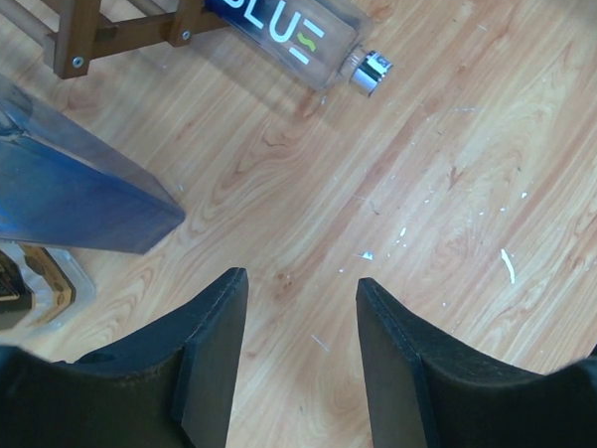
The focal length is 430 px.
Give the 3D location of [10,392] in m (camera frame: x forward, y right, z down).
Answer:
(0.037, -0.025, 0.015)

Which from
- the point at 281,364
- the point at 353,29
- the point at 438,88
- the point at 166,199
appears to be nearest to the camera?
the point at 353,29

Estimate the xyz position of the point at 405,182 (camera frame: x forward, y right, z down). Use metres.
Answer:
(0.419, 0.105, -0.041)

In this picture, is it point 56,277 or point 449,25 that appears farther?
point 449,25

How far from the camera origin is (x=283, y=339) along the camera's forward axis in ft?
1.32

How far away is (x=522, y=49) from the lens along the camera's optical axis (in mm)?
433

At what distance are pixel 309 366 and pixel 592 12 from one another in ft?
1.51

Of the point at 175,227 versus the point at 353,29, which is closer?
the point at 353,29

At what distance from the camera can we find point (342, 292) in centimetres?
40.8

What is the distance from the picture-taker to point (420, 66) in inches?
16.99

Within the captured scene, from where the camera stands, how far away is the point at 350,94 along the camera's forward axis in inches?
16.86

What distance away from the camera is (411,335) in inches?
3.56

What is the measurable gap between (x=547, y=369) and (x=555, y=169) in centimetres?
19.3

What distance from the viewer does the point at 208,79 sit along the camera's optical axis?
43.0 cm

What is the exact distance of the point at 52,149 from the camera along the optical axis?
19.2 centimetres

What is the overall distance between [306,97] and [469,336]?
0.28 meters

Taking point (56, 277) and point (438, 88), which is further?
point (438, 88)

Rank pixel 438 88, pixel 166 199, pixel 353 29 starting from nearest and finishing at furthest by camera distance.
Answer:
pixel 353 29 → pixel 166 199 → pixel 438 88

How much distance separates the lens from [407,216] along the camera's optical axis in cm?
41.5

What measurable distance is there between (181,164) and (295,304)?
175 mm

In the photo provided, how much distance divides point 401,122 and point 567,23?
205 millimetres

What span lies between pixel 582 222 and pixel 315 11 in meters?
0.32

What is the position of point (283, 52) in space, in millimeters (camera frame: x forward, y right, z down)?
(358, -12, -143)
